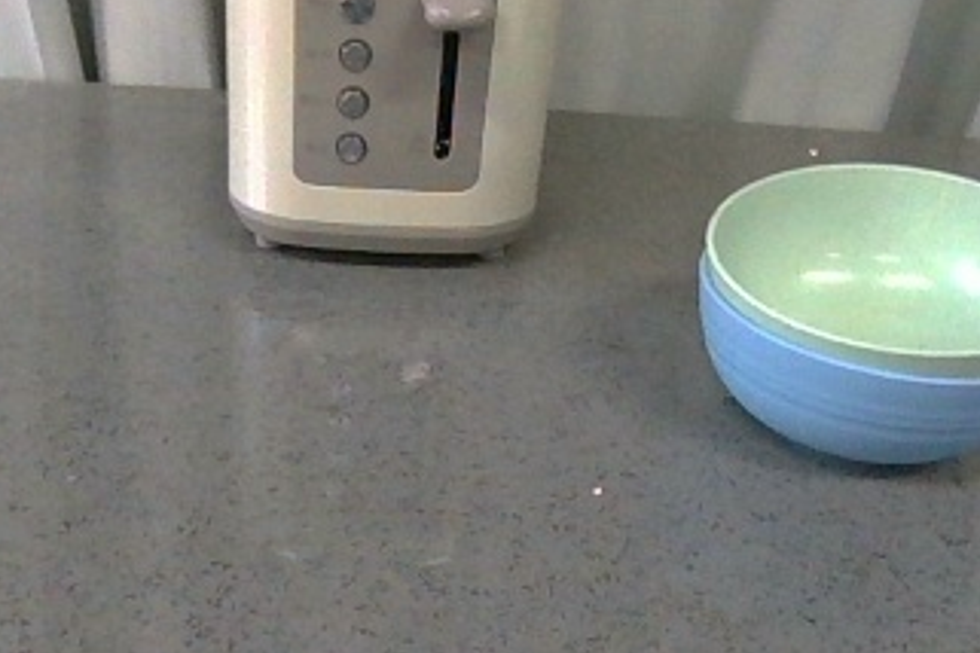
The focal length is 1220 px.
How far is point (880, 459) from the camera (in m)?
0.430
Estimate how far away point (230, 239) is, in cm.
60.6
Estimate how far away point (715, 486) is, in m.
0.437
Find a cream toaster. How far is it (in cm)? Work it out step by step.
Position in the image: (389, 22)
Edges: (228, 18), (558, 29)
Span in the image = sqrt((558 - 228)^2 + (29 - 18)^2) = 330 px
Real span ≈ 14.2 cm
Depth = focal length * real span / span in the image = 1220 * 14.2 / 330 = 52.5 cm
